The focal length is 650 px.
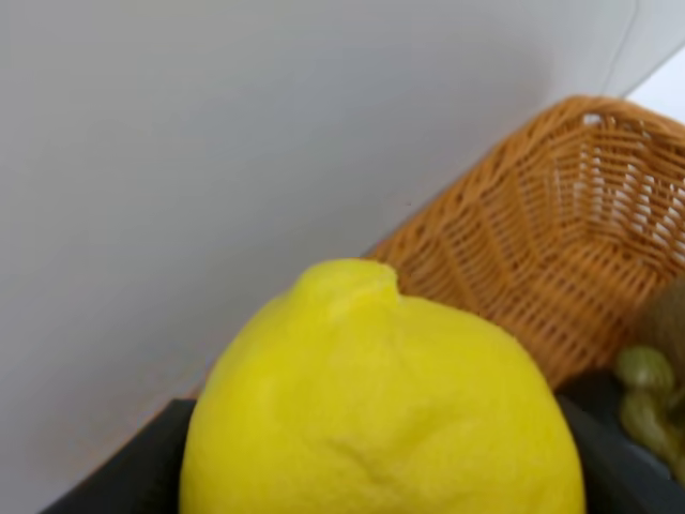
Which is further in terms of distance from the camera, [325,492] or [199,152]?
[199,152]

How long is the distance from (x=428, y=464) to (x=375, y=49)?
0.465ft

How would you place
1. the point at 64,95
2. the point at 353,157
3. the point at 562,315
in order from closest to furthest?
the point at 64,95
the point at 353,157
the point at 562,315

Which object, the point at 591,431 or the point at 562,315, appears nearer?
the point at 591,431

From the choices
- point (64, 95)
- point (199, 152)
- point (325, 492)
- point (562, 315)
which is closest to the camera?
point (325, 492)

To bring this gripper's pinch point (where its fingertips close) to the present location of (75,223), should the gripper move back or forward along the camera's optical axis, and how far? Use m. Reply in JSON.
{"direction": "forward", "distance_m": 0.029}

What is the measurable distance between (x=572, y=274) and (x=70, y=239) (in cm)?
21.6

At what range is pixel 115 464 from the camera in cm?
9.5

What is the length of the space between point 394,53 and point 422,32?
1.2 centimetres

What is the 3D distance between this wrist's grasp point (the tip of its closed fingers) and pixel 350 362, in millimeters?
46

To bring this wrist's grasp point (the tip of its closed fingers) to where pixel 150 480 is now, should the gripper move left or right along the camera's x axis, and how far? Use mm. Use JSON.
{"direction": "left", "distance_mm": 31}

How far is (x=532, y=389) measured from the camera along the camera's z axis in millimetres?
89

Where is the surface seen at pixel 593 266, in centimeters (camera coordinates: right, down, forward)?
(11.0, 0.2, 29.5)

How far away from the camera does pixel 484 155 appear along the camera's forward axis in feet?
0.916

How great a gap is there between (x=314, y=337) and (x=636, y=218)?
0.810 ft

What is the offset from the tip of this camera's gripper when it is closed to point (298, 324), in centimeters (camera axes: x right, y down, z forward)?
(-1.0, -2.1, -3.6)

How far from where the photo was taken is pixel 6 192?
0.136 metres

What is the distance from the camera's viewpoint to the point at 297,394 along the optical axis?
80 mm

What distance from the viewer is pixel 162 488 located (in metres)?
0.095

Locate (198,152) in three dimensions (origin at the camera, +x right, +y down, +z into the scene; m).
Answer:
(-0.038, -0.028, 0.166)

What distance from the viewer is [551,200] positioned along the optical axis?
29.3 centimetres

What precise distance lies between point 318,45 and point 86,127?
6.5 centimetres

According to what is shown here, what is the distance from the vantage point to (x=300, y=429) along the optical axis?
0.253 ft

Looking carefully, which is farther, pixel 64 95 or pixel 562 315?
pixel 562 315

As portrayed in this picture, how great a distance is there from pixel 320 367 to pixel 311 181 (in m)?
0.131

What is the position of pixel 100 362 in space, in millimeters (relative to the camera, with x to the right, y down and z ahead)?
(-72, 29, 188)

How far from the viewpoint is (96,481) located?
0.090 m
